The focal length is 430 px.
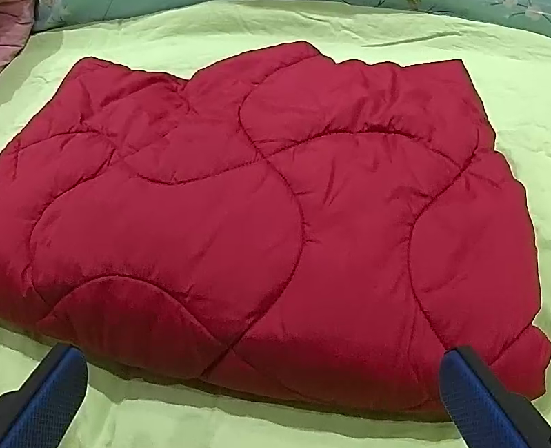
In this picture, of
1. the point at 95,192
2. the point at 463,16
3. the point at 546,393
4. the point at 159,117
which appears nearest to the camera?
the point at 546,393

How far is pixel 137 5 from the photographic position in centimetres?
70.6

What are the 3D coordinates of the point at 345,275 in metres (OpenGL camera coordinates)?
(0.039, -0.028, -0.232)

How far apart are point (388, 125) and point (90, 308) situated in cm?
25.0

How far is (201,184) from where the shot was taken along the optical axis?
0.282m

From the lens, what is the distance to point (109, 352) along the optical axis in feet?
0.891

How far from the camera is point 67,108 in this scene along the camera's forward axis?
39.9 centimetres

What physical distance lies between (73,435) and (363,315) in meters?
0.241

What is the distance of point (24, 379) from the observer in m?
0.301

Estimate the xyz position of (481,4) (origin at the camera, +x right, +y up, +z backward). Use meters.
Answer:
(0.328, 0.344, -0.553)

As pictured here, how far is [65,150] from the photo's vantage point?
353 millimetres

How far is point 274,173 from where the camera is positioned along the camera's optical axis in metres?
0.281

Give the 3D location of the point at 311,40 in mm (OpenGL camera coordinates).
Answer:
(58, 286, -623)

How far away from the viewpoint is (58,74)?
26.14 inches

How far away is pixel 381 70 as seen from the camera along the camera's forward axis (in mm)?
364

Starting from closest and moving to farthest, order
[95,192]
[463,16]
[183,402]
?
[183,402] → [95,192] → [463,16]

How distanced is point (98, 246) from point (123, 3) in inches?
25.33

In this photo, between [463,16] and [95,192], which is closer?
[95,192]

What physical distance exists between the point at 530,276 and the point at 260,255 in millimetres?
165

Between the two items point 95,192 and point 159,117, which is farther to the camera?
point 159,117

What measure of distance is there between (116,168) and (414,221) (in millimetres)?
225

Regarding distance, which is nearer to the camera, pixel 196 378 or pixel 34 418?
pixel 34 418

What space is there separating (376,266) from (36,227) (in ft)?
0.826
